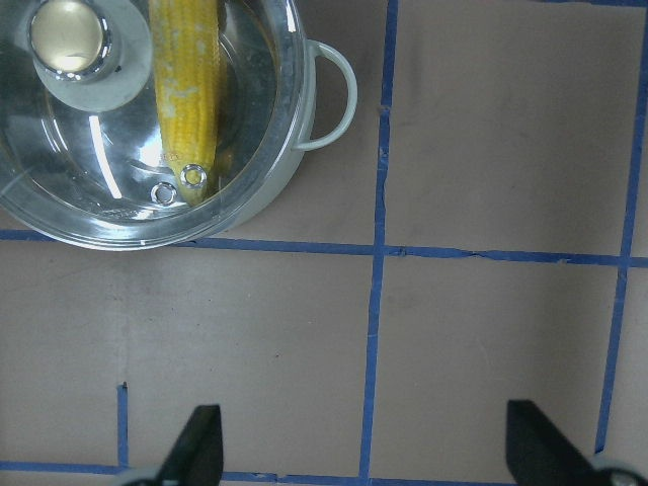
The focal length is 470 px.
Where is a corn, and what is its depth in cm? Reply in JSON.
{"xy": [187, 70], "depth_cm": 34.2}
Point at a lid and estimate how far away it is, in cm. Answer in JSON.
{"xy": [115, 137], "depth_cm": 37.2}
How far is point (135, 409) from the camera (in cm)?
47.1
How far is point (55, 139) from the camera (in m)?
0.358
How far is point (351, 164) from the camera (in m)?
0.444
